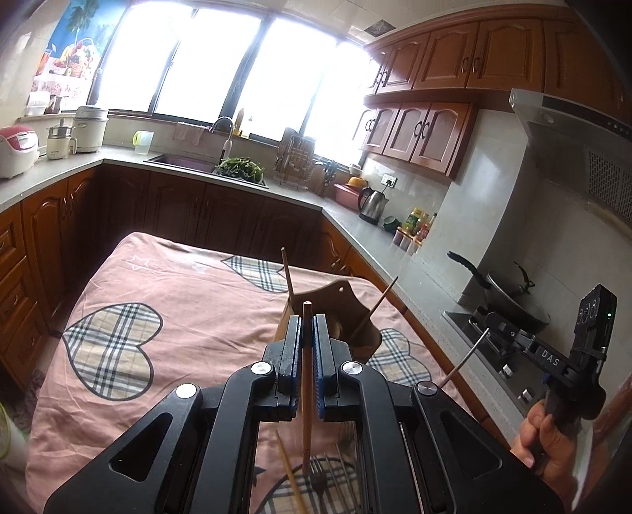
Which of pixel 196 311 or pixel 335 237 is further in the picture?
pixel 335 237

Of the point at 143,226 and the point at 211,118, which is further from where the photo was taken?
the point at 211,118

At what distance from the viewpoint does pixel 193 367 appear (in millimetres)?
326

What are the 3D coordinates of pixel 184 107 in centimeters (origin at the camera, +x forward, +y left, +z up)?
(156.9, 99.9, 127.1)

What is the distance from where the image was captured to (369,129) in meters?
1.628

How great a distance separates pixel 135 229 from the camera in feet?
4.082

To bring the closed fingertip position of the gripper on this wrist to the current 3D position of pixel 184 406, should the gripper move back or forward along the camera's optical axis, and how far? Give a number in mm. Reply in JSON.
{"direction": "back", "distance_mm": 78}

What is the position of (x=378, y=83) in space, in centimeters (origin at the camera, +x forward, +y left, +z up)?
(136.5, -53.6, 126.7)

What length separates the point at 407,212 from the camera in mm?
1554

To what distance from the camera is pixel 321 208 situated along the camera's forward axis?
1.498 m

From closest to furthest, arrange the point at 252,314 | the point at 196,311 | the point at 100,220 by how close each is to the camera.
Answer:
the point at 196,311 → the point at 252,314 → the point at 100,220

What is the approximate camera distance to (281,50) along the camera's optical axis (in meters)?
1.527

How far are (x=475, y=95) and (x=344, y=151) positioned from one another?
147.5 centimetres

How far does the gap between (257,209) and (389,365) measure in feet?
3.807

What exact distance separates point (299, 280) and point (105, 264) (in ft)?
1.718

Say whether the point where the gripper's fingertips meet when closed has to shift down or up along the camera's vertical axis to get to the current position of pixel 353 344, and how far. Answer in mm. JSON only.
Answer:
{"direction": "down", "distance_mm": 97}

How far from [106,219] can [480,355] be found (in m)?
1.923

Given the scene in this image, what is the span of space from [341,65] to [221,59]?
42.46 inches

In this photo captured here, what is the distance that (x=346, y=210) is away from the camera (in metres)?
1.691

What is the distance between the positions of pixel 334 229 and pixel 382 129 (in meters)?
0.873

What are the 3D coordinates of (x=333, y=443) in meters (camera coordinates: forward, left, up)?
(0.289, -0.044, -0.275)

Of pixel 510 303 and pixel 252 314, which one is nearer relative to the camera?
pixel 252 314

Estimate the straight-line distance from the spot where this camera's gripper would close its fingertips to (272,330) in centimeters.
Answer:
36.6

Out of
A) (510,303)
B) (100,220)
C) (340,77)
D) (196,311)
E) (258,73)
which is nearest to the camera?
(196,311)

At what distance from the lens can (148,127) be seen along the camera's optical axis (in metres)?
1.399

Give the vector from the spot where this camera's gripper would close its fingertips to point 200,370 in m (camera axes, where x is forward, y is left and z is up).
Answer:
(0.196, 0.161, -0.138)

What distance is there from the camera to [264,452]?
24.6cm
